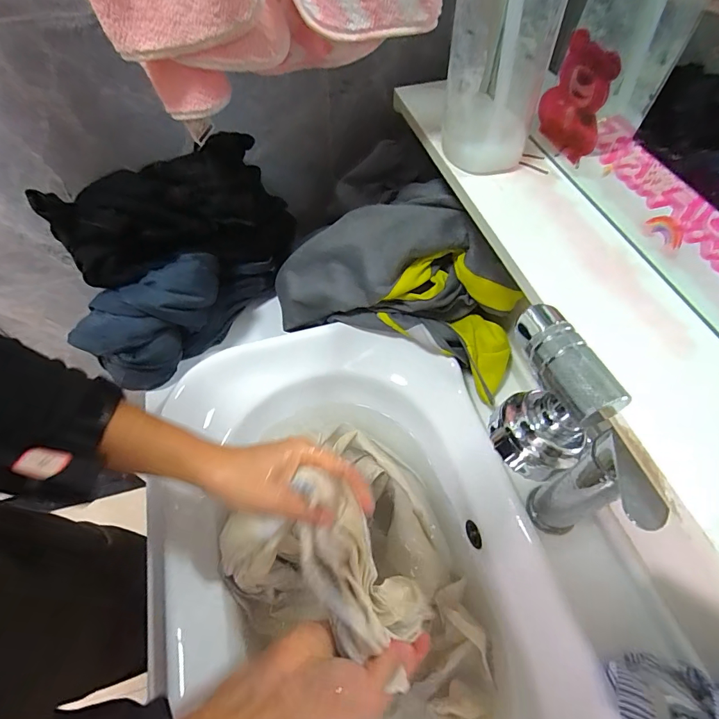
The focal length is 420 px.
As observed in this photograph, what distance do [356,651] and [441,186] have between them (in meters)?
0.457

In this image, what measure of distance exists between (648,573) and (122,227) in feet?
2.043

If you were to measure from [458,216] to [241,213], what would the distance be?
0.788 ft

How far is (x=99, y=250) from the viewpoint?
0.448 metres

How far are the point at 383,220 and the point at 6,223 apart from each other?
47.8 cm

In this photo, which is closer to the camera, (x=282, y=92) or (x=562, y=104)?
(x=562, y=104)

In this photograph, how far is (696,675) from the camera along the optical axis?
1.105 feet

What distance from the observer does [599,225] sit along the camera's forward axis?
33.7 cm

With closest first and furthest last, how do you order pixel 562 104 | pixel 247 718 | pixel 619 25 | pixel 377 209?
1. pixel 247 718
2. pixel 619 25
3. pixel 562 104
4. pixel 377 209

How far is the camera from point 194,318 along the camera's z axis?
48.5cm

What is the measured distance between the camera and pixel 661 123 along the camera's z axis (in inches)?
22.11

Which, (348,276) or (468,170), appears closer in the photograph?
(468,170)

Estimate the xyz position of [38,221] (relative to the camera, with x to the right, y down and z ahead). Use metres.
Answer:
(-0.413, -0.178, 0.538)

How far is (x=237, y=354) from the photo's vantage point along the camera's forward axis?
50.2 centimetres

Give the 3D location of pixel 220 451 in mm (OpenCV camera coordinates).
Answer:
(-116, 77, 348)

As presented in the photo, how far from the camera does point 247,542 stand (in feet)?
1.146

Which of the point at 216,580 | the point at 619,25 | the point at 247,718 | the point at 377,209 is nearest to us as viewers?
the point at 247,718

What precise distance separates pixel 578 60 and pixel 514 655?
528mm

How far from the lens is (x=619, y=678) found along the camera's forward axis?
331mm

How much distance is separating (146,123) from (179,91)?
0.179 m

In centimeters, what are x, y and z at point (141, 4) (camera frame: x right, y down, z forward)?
(-14.7, -24.0, 28.2)

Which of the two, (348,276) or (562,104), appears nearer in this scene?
(562,104)

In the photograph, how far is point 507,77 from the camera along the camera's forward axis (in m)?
0.391
